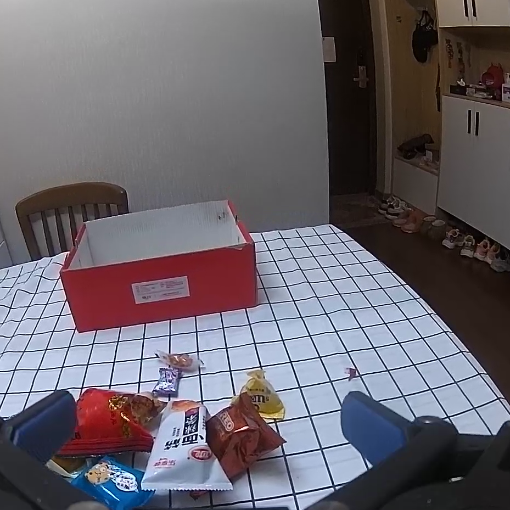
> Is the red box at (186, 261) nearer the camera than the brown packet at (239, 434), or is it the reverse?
brown packet
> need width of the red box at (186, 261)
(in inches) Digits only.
10.9
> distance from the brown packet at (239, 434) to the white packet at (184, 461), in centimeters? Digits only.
5.6
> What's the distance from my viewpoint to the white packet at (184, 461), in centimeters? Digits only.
30.8
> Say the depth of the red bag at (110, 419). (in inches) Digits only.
14.2
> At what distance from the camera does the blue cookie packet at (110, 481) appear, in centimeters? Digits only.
32.7
